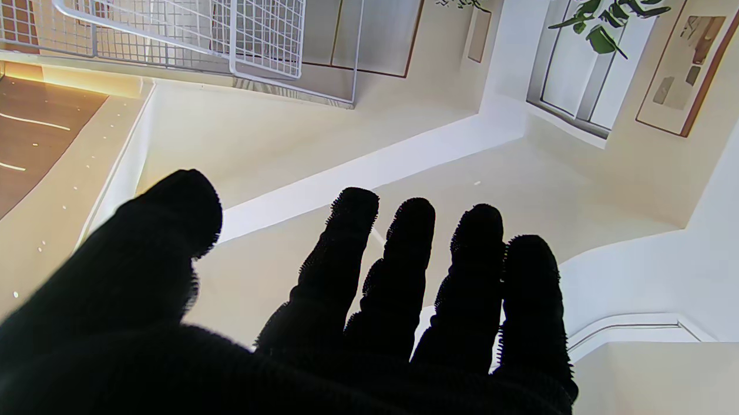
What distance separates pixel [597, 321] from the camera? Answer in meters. About 0.464m.
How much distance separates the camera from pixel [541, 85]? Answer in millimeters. About 442mm.
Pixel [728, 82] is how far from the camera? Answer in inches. About 15.4in.
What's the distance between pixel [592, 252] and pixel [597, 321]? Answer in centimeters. About 10.5cm.
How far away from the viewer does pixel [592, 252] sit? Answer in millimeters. About 453mm.
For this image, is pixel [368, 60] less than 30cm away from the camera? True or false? False.
